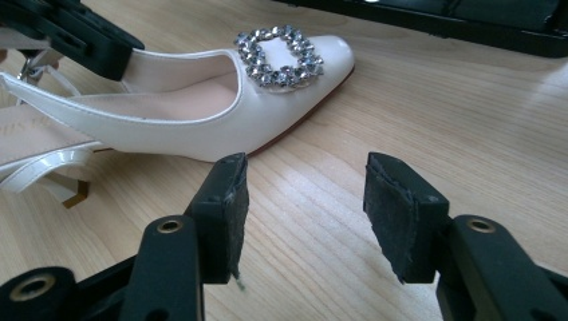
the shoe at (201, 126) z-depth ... 0.15 m.
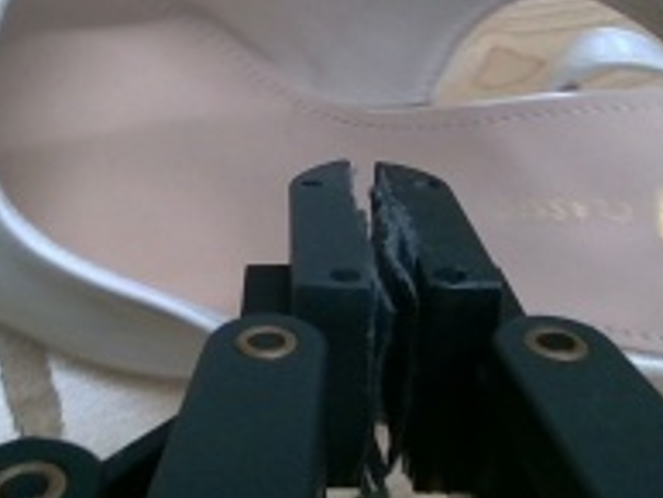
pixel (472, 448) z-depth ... 0.08 m.
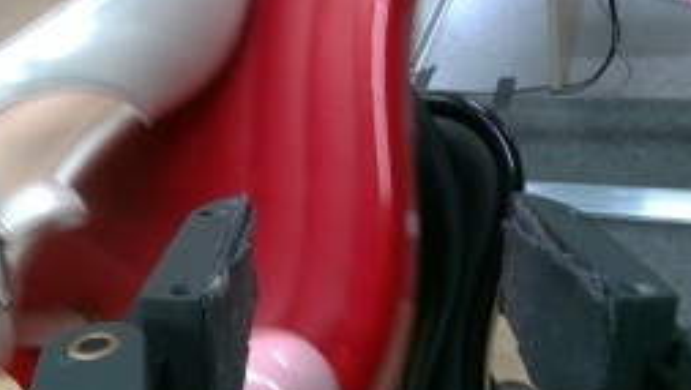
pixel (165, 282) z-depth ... 0.07 m.
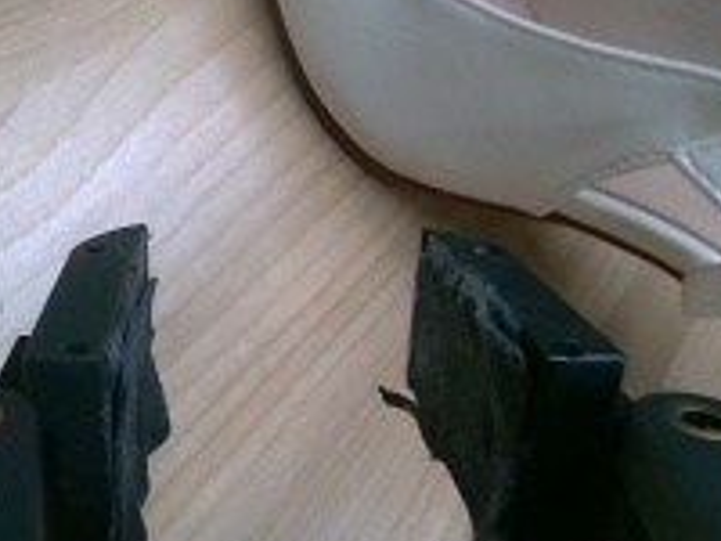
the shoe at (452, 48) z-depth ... 0.15 m.
